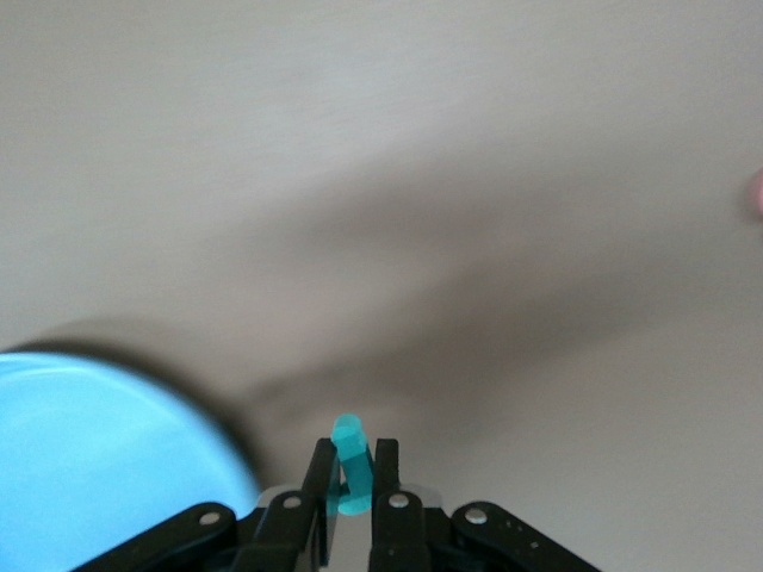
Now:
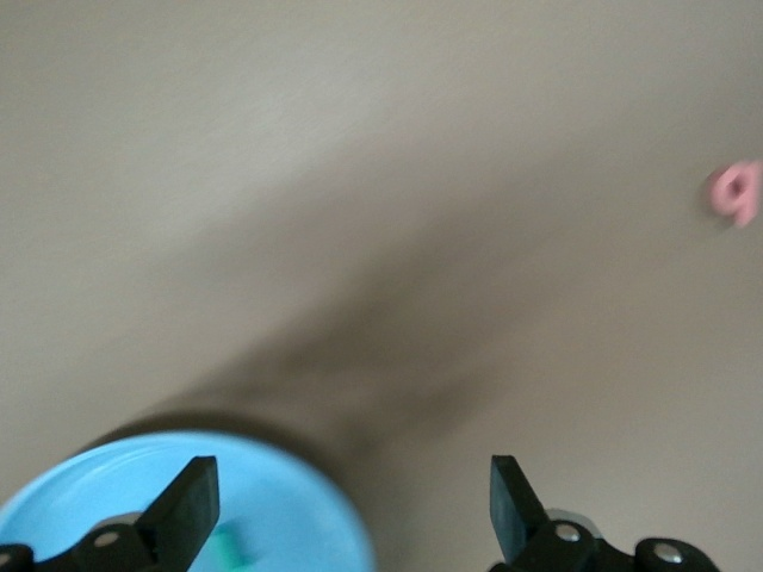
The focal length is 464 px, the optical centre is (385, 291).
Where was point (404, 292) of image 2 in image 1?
[342, 252]
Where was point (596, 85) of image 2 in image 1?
[621, 32]
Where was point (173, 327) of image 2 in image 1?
[82, 245]
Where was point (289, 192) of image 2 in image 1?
[221, 112]
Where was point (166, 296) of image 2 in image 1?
[76, 209]
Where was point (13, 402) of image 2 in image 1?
out of view
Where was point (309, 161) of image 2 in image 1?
[248, 78]
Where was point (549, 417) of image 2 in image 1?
[496, 431]
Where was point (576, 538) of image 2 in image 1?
on the gripper
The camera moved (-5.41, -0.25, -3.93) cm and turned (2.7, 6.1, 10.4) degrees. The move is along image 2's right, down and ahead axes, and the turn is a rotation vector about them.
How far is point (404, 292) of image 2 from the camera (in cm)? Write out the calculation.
Same point in image 1: (342, 252)
Lens distortion: small
Without the rotation = (342, 252) rotated by (-2.7, -6.1, -10.4) degrees = (287, 286)
Parallax in x = 287 − 404 = -117 px
Pixels from centre = 287 − 385 = -98 px
Depth = (focal length × move right − pixels from centre × move ahead) / parallax = (464 × (-5.41) − (-98) × (-3.93)) / (-117) = (-2510.24 − 385.14) / (-117) = -2895.38 / (-117) = 24.7 cm
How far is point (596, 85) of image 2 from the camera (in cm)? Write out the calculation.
Same point in image 1: (621, 32)
Lens distortion: small
Without the rotation = (621, 32) rotated by (-2.7, -6.1, -10.4) degrees = (513, 38)
Parallax in x = 513 − 596 = -83 px
Pixels from centre = 513 − 385 = 128 px
Depth = (focal length × move right − pixels from centre × move ahead) / parallax = (464 × (-5.41) − 128 × (-3.93)) / (-83) = (-2510.24 − (-503.04)) / (-83) = -2007.2 / (-83) = 24.2 cm
